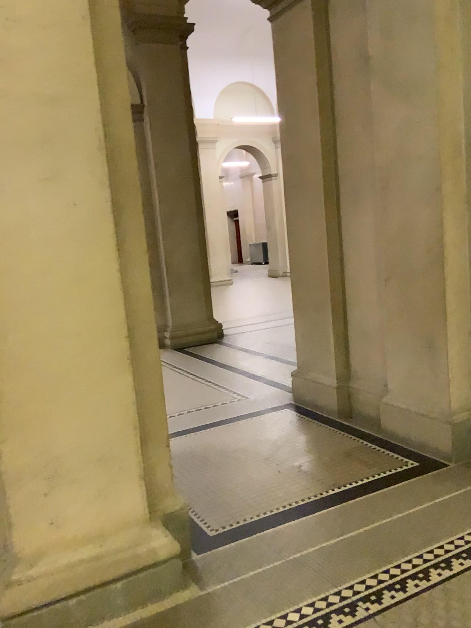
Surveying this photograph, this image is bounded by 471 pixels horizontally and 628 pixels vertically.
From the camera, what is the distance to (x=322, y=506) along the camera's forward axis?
2999 millimetres

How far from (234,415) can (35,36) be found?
314cm

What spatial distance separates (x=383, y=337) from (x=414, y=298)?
18.6 inches

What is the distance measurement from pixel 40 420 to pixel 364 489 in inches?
70.4

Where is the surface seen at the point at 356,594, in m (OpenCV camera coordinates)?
(0.46, 1.08, 2.26)

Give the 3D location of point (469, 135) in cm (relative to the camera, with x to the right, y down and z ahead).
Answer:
(131, -100, 326)

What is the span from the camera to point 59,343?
7.27ft

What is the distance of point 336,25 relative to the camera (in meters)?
3.97

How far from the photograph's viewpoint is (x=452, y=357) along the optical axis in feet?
11.3

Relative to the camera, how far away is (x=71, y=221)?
7.21ft

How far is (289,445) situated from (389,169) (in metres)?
1.89

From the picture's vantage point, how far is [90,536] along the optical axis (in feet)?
7.60

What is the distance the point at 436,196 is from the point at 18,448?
255cm

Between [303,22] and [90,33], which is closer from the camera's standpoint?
[90,33]

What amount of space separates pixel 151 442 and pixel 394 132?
7.63 ft

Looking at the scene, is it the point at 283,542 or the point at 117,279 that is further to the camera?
the point at 283,542

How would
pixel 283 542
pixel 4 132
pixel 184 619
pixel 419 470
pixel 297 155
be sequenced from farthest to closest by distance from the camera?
pixel 297 155 > pixel 419 470 > pixel 283 542 > pixel 184 619 > pixel 4 132

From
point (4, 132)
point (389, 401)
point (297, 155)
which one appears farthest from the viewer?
point (297, 155)

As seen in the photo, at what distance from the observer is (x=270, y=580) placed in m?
2.41

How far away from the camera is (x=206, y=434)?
4.21 meters

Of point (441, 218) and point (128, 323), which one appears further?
point (441, 218)

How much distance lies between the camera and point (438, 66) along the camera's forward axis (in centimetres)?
318

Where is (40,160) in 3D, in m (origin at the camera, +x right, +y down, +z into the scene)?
(-0.70, -0.55, 2.12)
